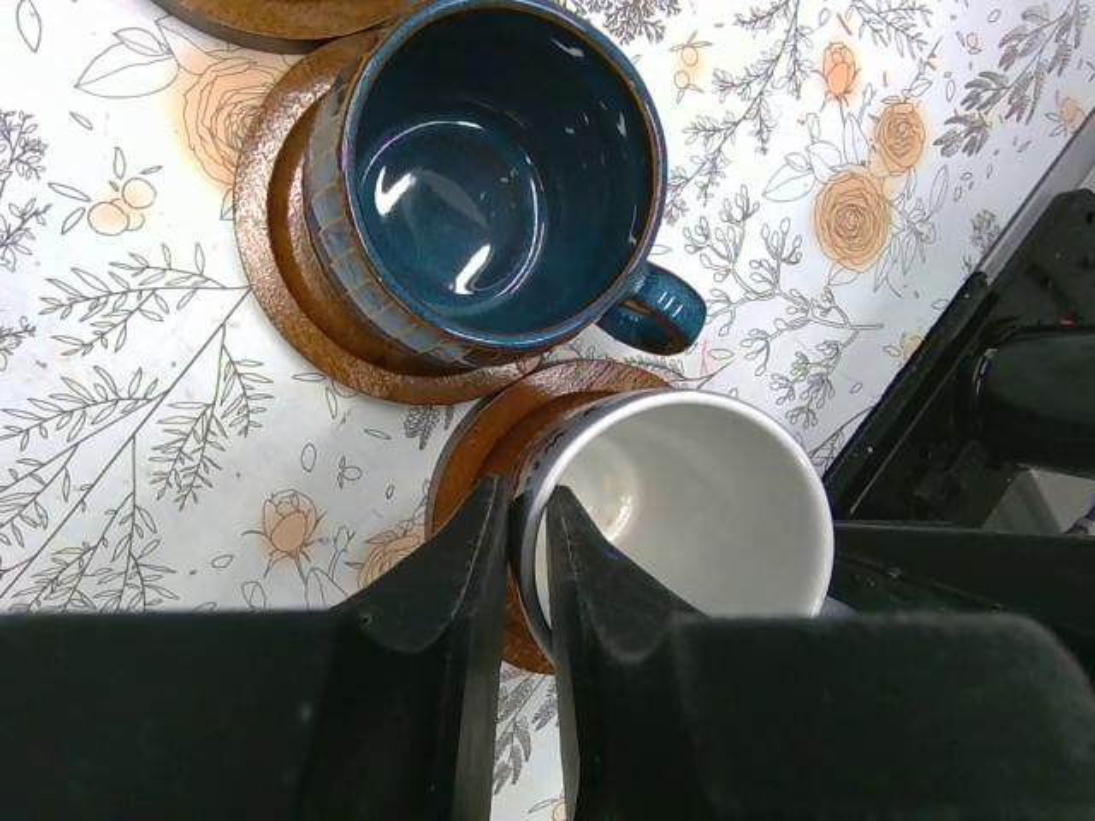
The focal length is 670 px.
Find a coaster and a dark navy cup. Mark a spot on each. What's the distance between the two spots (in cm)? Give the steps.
Coaster: pixel (488, 443), depth ≈ 21.4 cm
Dark navy cup: pixel (485, 166), depth ≈ 19.7 cm
Gap in the image plane ≈ 8.2 cm
Depth gap = 21.4 - 19.7 = 1.7 cm
Straight-line distance = √(gap in the image plane² + depth gap²) = √(8.2² + 1.7²) = 8.4 cm
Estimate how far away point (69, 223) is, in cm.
17.7
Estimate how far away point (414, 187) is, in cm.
19.2
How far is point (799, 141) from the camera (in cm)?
25.4
